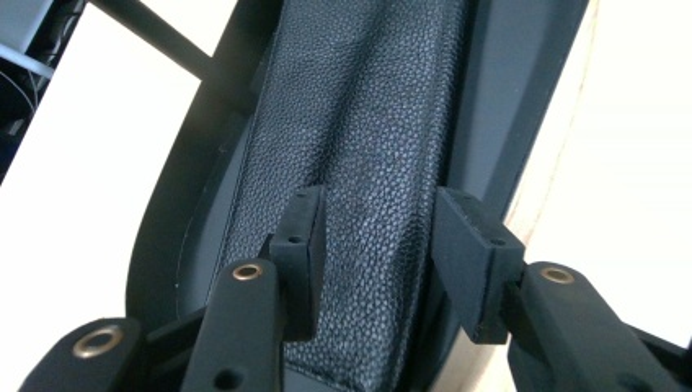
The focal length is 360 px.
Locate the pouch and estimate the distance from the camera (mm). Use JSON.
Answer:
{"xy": [368, 123], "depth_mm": 150}

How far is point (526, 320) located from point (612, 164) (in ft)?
0.331

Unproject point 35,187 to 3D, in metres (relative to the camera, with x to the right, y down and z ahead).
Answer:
(-0.244, -0.007, 0.275)

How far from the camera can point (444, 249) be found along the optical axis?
0.095 m

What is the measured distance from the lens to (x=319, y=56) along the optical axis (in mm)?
168

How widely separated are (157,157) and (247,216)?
0.105 m

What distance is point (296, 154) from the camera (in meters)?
0.161

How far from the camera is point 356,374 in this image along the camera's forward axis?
0.132 m

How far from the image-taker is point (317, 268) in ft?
0.270

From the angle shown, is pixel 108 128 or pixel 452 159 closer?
pixel 452 159

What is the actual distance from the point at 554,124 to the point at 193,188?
0.177 m

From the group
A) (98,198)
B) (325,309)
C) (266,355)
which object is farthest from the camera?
(98,198)

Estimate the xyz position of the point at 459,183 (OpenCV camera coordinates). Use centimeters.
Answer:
(4.7, -0.5, 14.8)

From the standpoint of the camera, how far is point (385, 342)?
131mm

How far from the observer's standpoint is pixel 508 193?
141mm

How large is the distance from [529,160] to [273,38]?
0.155 m

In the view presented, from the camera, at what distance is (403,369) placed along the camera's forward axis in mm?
131

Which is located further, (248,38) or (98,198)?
(98,198)
